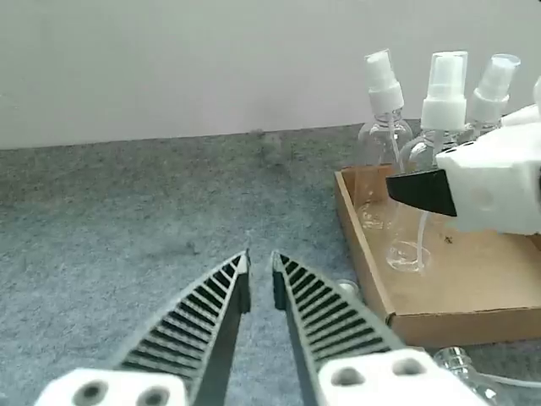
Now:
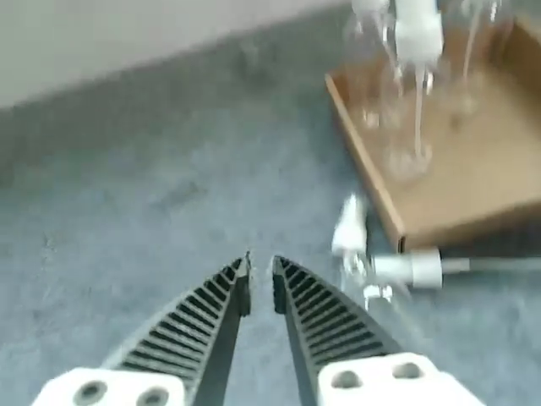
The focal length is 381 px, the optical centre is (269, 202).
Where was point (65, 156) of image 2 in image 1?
[74, 199]
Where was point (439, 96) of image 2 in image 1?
[439, 214]
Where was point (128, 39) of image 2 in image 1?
[167, 118]
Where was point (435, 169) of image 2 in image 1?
[431, 274]
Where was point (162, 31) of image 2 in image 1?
[199, 119]
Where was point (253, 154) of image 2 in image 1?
[254, 229]
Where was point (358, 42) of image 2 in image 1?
[372, 142]
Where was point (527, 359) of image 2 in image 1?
out of view
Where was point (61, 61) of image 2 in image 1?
[102, 122]
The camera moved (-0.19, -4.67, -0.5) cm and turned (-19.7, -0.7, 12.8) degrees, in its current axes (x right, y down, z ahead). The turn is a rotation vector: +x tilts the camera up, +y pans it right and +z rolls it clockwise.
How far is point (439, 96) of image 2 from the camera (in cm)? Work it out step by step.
Match in image 1: (439, 214)
Lens distortion: small
With the camera's turn undone = (439, 214) rotated by (19.7, 0.7, -12.8) degrees = (439, 37)
Shift in y = 37 - 96 = -59 px
Pixels from centre = 37 - 202 = -165 px
Depth = (focal length * move down - pixels from centre * move ahead) / shift = (381 * (-4.67) - (-165) * (-0.5)) / (-59) = (-1779.27 - 82.5) / (-59) = -1861.77 / (-59) = 31.6 cm
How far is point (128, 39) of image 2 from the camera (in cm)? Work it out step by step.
Match in image 1: (167, 118)
Lens distortion: small
With the camera's turn undone = (167, 118) rotated by (19.7, 0.7, -12.8) degrees = (124, -6)
Shift in y = -6 - 39 = -45 px
Pixels from centre = -6 - 202 = -208 px
Depth = (focal length * move down - pixels from centre * move ahead) / shift = (381 * (-4.67) - (-208) * (-0.5)) / (-45) = (-1779.27 - 104) / (-45) = -1883.27 / (-45) = 41.9 cm
